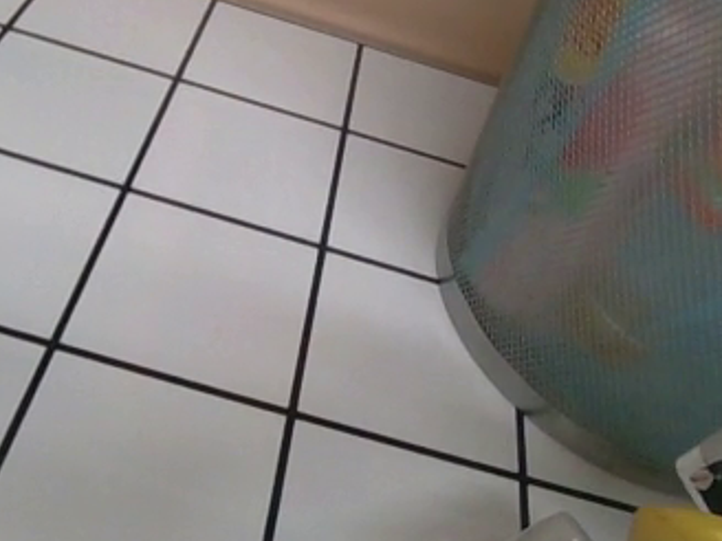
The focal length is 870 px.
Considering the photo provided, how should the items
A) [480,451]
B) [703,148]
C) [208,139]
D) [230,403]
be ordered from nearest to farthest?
[703,148] < [230,403] < [480,451] < [208,139]

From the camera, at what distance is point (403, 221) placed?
459 mm

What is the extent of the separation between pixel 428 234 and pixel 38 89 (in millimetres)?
218

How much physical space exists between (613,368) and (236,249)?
173 mm

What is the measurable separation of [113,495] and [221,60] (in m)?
0.289

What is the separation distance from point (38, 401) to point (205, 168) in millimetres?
162

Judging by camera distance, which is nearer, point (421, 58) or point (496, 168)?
point (496, 168)

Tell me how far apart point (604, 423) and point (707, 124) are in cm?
14.2

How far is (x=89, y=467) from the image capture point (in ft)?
1.019

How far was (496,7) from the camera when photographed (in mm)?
591

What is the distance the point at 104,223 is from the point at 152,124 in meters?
0.081

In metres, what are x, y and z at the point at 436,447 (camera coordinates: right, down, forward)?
(0.031, 0.073, 0.366)

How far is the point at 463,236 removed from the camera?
411 mm

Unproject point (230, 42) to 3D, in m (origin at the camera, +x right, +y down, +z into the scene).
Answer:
(-0.080, -0.140, 0.525)

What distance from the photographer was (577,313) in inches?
13.76

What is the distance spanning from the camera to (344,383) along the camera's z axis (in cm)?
37.3

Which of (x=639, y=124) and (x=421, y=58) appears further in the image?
(x=421, y=58)

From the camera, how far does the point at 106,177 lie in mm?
414

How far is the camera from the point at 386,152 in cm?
49.5

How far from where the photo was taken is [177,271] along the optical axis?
38.7cm

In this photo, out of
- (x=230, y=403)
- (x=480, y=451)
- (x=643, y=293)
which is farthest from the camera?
(x=480, y=451)

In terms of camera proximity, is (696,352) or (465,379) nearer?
(696,352)

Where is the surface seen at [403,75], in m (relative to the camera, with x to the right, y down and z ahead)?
(0.027, -0.125, 0.557)
